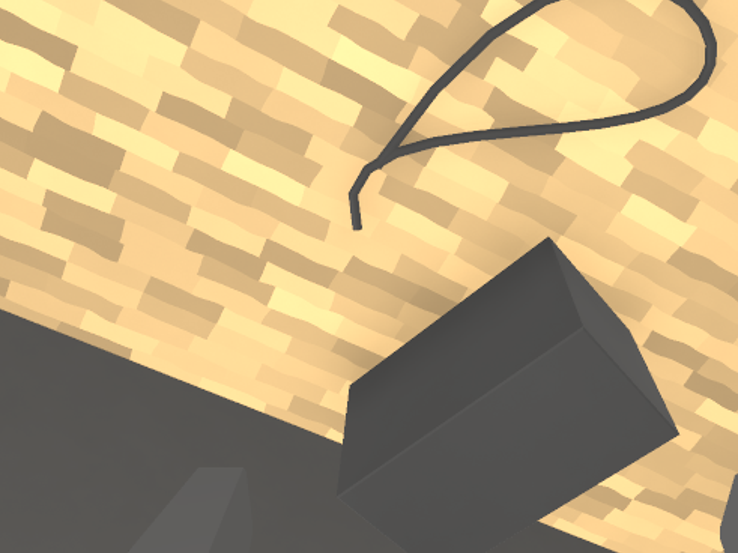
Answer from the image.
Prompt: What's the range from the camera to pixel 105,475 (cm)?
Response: 67.4

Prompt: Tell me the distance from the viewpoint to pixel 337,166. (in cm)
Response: 33.5

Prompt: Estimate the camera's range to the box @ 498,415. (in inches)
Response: 11.5

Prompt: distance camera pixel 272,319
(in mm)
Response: 372

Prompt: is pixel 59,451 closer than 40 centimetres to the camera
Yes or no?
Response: No

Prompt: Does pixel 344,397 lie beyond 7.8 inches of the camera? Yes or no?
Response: Yes

